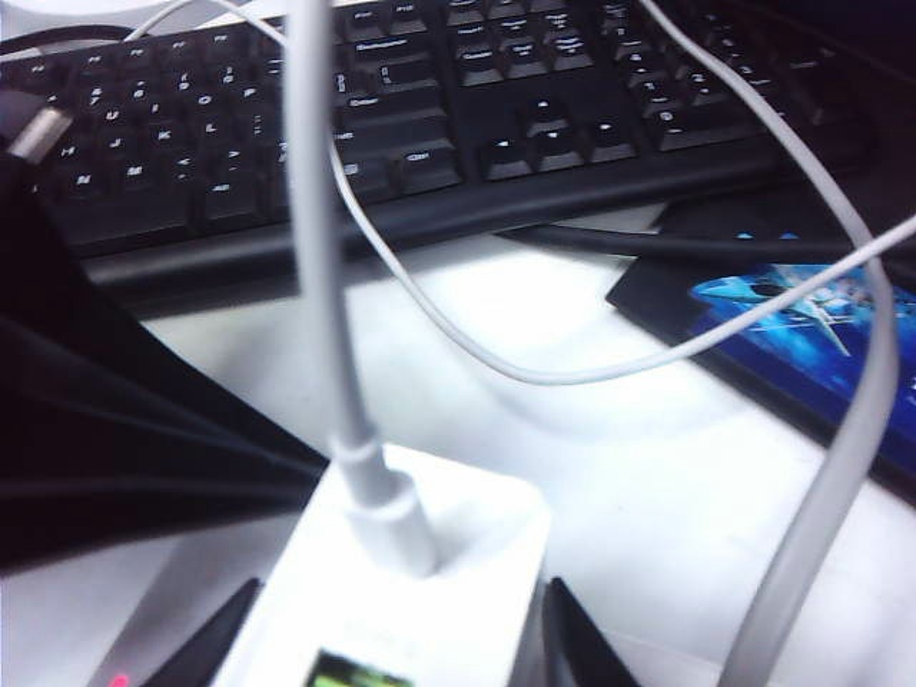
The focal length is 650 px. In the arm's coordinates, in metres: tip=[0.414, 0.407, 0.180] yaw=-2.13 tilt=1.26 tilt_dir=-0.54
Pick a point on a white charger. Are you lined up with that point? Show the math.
White charger: pixel (417, 603)
Where the gripper would land if it went straight down: (405, 594)
Gap right in the image ≈ 0.005 m
Gap up in the image ≈ -0.005 m
Image right, in the arm's axes = (cos(yaw), sin(yaw)) = (cos(-2.13), sin(-2.13)) = (-0.531, -0.848)
Image up, in the arm's axes = (-sin(yaw), cos(yaw)) = (0.848, -0.531)
Move = gap right × image right + gap up × image up = 0.005 × (-0.531, -0.848) + (-0.005) × (0.848, -0.531) = (-0.007, -0.002) m
New position = tip + move = (0.414, 0.407) + (-0.007, -0.002) = (0.407, 0.405) m
Length of the move = √((-0.007)² + (-0.002)²) = 0.007 m
Lined up (within 0.02 m)? 0.007 < 0.02, so yes
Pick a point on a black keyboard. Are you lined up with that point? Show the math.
Black keyboard: pixel (431, 116)
Where the gripper would land if it went straight down: (405, 594)
Gap right in the image ≈ -0.011 m, ignoring height (the point only appears right of the landing spot because of the viewpoint)
Gap up in the image ≈ 0.196 m
Image right, in the arm's axes = (cos(yaw), sin(yaw)) = (cos(-2.13), sin(-2.13)) = (-0.531, -0.848)
Image up, in the arm's axes = (-sin(yaw), cos(yaw)) = (0.848, -0.531)
Move = gap right × image right + gap up × image up = -0.011 × (-0.531, -0.848) + 0.196 × (0.848, -0.531) = (0.172, -0.095) m
New position = tip + move = (0.414, 0.407) + (0.172, -0.095) = (0.586, 0.312) m
Length of the move = √(0.172² + (-0.095)²) = 0.196 m
Lined up (within 0.02 m)? 0.196 ≥ 0.02, so no
